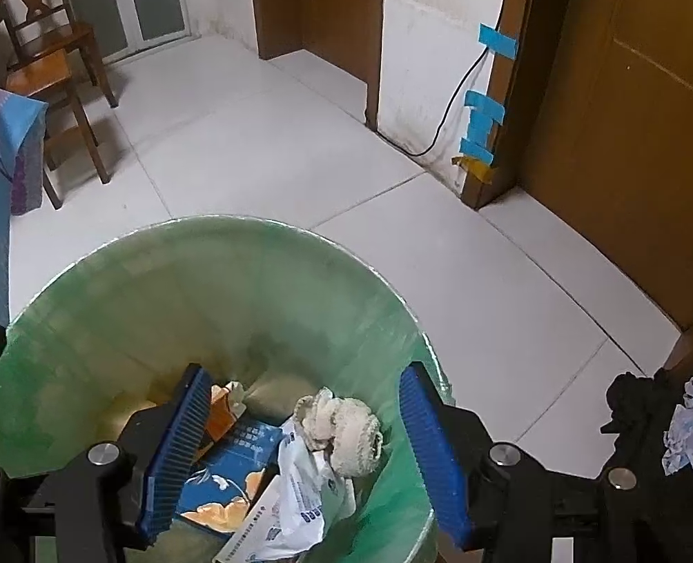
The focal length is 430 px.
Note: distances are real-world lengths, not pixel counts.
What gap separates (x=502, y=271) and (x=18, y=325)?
1.193 metres

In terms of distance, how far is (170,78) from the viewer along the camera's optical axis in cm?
185.5

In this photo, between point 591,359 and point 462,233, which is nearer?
point 591,359

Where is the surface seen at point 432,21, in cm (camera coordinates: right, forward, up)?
(26.6, 104.2, 74.4)

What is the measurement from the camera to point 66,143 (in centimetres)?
151.7

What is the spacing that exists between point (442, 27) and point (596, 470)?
1248 mm

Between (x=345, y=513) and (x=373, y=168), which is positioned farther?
(x=373, y=168)

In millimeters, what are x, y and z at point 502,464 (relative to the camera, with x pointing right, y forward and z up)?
(31, 73, -36)

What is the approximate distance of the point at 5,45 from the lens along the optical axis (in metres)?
1.377

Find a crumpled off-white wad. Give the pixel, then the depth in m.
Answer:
(350, 424), 0.275 m

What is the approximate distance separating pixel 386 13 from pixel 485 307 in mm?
954

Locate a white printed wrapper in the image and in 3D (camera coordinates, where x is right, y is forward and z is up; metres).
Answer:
(292, 517), at (-0.029, 0.225, -0.142)

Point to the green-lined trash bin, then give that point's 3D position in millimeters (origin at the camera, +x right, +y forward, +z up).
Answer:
(195,290), at (-102, 275, -6)

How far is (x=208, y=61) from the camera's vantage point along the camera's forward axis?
1.966 metres

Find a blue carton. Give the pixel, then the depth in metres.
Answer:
(230, 476), 0.286 metres

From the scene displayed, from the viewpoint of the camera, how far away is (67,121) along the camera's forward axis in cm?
138.6

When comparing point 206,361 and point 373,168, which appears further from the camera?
point 373,168

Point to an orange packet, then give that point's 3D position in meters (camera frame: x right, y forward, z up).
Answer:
(221, 410), at (-0.092, 0.299, -0.098)

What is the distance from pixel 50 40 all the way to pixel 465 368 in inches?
92.02

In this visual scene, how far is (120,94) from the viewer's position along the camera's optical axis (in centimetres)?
176.8

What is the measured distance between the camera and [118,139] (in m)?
1.531

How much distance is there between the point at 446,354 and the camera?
3.382ft
